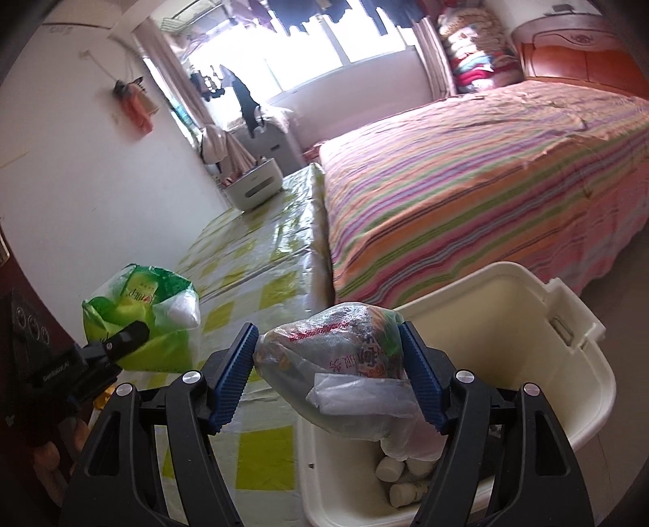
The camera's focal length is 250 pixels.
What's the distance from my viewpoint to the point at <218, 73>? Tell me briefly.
Somewhere near 139.5cm.

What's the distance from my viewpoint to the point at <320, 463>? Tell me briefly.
Somewhere near 13.1cm.

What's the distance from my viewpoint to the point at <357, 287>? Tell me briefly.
Somewhere near 32.0cm.

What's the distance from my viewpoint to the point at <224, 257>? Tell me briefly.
Somewhere near 56.6cm.

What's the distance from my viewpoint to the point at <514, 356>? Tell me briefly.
Somewhere near 18.8cm.

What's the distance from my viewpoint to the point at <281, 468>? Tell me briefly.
Somewhere near 13.4cm.

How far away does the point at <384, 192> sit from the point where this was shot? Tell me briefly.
Approximately 40.7cm.

